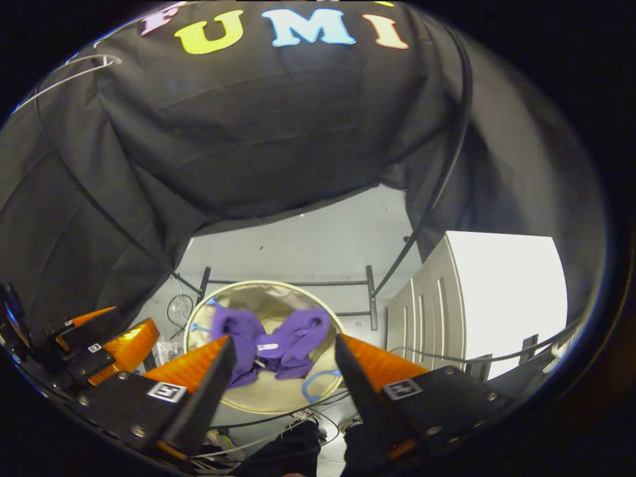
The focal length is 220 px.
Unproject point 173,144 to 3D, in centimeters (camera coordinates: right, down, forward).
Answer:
(-63.4, -50.4, 71.1)

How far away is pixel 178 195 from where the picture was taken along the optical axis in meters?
0.938

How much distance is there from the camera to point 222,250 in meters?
1.080

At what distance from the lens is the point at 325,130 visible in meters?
0.878

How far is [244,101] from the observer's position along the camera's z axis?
0.669m

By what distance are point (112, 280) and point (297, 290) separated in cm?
91.0

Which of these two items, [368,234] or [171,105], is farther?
[368,234]

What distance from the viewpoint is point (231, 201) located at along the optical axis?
1.074 meters

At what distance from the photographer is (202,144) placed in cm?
76.8

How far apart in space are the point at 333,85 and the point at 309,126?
0.853ft

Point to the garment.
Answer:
(273, 344)

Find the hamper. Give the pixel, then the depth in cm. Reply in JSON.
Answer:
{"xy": [264, 287], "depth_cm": 46.6}

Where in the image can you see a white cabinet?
(495, 298)

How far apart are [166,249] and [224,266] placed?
1.240 feet

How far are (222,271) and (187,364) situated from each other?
3.349 feet

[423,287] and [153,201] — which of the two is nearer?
[423,287]

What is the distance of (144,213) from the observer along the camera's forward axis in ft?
2.633

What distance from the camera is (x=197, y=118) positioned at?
2.172 ft

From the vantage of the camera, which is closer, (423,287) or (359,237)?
(423,287)

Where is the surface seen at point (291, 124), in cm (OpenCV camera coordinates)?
(-9.6, -57.5, 81.9)
